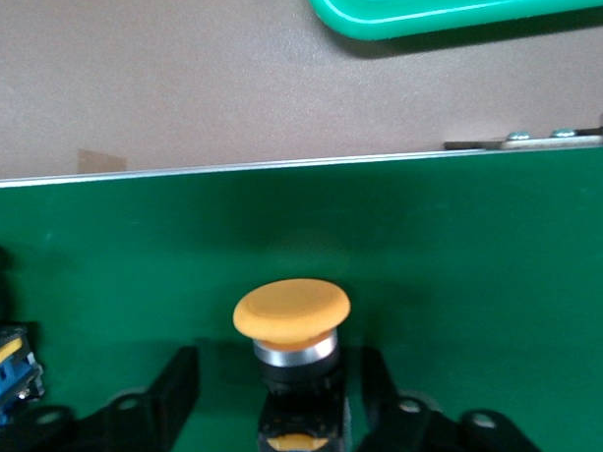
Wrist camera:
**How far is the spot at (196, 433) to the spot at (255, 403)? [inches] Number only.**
1.3

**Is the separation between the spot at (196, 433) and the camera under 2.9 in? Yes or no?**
No.

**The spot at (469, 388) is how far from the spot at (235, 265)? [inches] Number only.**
4.0

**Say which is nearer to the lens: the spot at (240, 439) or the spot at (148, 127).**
spot at (240, 439)

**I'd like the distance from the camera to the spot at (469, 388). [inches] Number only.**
5.7

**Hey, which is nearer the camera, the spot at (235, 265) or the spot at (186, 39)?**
spot at (235, 265)

